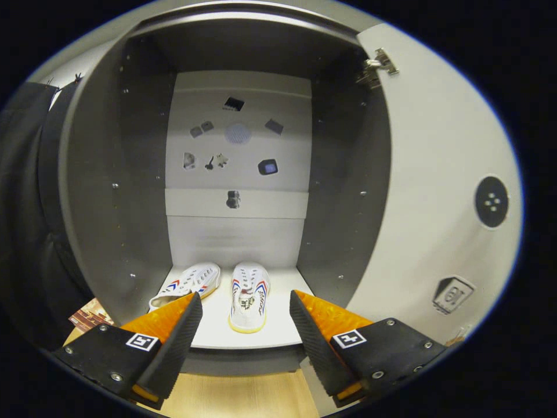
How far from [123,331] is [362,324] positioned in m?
0.137

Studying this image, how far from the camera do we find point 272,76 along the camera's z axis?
0.389m

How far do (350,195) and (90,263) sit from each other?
0.375 m

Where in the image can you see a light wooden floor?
[235,394]

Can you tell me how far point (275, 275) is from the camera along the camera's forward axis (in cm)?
45.8

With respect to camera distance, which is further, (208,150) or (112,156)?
(208,150)

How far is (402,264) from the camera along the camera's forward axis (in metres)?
0.159

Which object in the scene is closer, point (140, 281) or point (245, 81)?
point (140, 281)

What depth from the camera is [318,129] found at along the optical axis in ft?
1.328

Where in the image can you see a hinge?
(376,64)

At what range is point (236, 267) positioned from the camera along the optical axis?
428 millimetres

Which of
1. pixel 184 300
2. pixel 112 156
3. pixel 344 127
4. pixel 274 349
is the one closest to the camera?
pixel 184 300

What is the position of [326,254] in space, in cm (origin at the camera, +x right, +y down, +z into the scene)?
(9.6, 10.0, 35.5)

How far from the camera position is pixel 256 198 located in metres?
0.442

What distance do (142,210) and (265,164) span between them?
0.961 ft

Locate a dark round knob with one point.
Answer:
(492,202)

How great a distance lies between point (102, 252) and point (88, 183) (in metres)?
0.101

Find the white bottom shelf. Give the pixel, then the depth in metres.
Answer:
[277,325], 0.278 metres

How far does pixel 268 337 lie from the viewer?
0.817 feet

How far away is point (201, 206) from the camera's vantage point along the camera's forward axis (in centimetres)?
41.6

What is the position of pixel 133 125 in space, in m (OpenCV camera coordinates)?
(-0.220, -0.159, 0.208)

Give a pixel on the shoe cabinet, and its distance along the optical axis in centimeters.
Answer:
[144, 191], 28.0 centimeters
